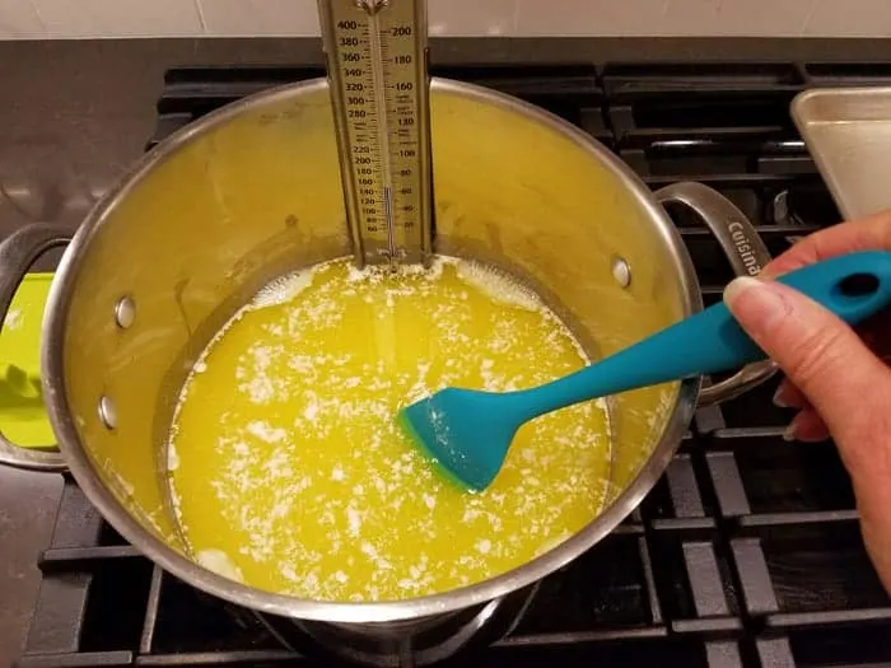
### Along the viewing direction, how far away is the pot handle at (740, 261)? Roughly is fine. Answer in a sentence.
The camera is 54 centimeters from the pot handle at (740, 261).

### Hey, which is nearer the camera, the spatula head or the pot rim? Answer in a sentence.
It looks like the pot rim is nearer.

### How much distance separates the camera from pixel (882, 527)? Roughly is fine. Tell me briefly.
Looks like 47 centimeters.

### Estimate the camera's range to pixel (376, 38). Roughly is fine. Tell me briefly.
About 56 centimeters.

